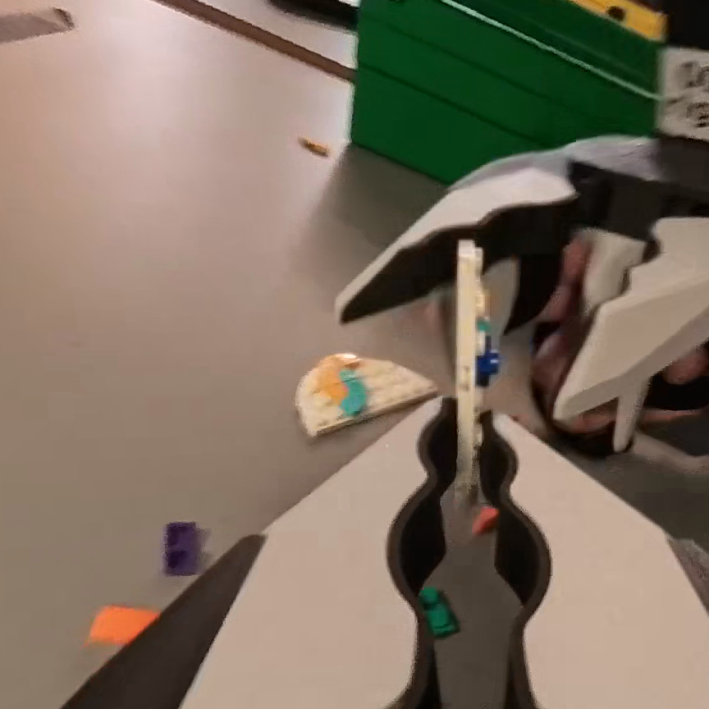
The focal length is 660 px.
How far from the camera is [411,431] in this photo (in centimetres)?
12.0

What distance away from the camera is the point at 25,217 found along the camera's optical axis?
0.317 metres

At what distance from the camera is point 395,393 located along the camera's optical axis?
273mm

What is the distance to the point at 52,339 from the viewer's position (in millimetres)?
257

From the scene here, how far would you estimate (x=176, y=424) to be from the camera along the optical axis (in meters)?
0.235

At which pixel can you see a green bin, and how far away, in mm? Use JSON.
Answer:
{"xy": [501, 75], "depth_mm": 431}

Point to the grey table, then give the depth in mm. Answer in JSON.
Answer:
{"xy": [32, 288], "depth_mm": 278}

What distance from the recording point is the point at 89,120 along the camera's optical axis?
1.346 feet

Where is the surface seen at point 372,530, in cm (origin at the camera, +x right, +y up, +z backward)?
(0.3, -2.6, -9.5)

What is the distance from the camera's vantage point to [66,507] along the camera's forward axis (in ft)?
0.649

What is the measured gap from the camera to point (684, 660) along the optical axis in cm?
6.5

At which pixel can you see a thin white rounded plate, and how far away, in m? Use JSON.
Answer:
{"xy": [466, 347], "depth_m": 0.126}
